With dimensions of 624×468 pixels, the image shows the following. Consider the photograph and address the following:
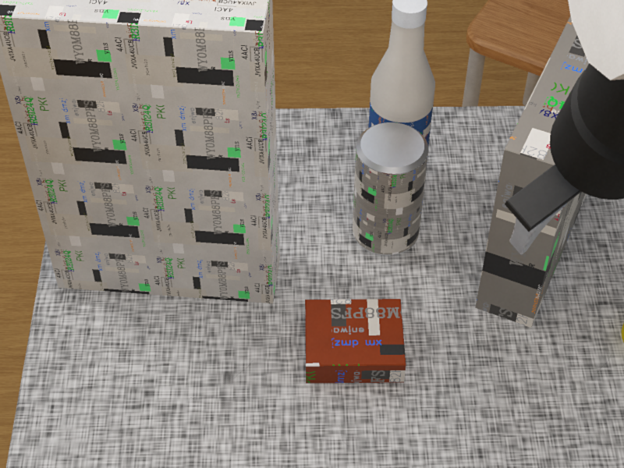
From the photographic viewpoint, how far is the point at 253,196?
0.957 metres

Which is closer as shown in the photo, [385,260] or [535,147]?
[535,147]

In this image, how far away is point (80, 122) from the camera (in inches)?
35.77

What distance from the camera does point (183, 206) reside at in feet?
3.196

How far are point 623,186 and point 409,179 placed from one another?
1.672 feet

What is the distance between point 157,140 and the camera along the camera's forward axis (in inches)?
36.06

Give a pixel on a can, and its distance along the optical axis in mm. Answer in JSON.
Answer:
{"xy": [388, 187], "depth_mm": 1029}

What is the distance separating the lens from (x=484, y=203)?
3.780 ft

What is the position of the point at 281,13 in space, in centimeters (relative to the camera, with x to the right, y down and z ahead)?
(-7.3, -52.3, 270.4)

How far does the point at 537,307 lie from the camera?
41.06 inches

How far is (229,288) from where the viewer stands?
1.055 metres

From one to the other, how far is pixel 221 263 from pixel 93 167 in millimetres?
153

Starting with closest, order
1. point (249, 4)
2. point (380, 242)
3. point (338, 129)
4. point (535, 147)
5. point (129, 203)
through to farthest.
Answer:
point (249, 4), point (535, 147), point (129, 203), point (380, 242), point (338, 129)

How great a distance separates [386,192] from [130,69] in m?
0.282

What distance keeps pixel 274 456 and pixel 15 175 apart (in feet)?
5.056

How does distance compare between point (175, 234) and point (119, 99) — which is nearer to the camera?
point (119, 99)

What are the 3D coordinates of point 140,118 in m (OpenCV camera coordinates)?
(-0.136, -0.091, 0.899)

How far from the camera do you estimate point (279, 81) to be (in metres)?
2.547
